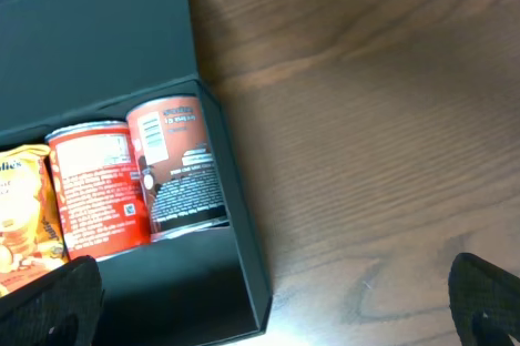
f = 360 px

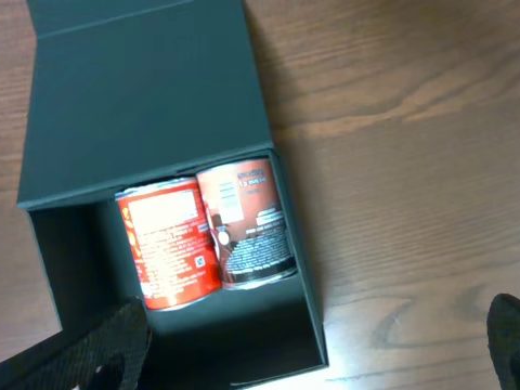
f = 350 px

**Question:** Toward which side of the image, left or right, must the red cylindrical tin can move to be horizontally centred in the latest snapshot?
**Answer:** right

